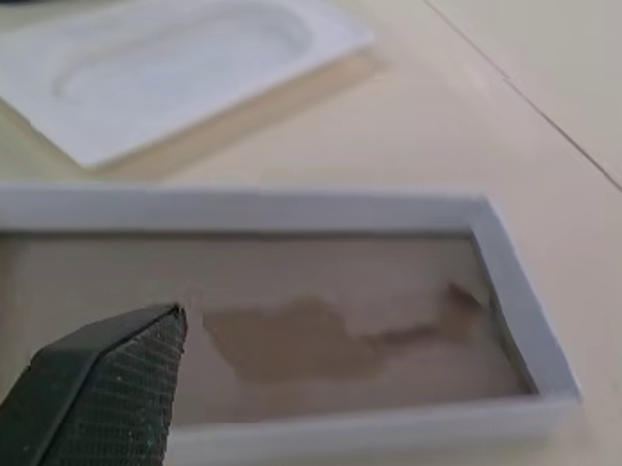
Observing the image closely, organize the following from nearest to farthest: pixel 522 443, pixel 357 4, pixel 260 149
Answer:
1. pixel 522 443
2. pixel 260 149
3. pixel 357 4

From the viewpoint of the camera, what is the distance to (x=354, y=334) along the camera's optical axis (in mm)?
242

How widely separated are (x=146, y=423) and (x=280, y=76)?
0.28 metres

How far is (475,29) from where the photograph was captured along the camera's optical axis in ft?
1.40

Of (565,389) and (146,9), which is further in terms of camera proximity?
(146,9)

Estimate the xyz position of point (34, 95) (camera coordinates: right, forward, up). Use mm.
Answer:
(-112, 302, 55)

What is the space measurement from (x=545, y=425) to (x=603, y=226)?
12.2cm

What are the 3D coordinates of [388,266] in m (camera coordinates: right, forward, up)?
(0.029, 0.268, -0.013)

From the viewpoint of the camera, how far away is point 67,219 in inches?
9.99

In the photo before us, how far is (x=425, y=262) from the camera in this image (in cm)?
27.3

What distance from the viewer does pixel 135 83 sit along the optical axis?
32.2cm

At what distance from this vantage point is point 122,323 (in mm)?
89

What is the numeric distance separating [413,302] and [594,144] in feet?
0.55

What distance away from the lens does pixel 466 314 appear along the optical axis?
10.11 inches

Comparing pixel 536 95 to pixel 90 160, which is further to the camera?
pixel 536 95

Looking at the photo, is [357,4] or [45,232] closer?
[45,232]

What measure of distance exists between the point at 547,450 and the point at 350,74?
215 mm

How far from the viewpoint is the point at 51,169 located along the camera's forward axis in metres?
0.28

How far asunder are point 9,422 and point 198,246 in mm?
193

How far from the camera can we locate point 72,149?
28.3 centimetres

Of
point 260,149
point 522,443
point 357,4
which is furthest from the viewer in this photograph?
point 357,4

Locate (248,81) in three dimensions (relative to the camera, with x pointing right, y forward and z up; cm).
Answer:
(-2.8, 33.8, 7.0)
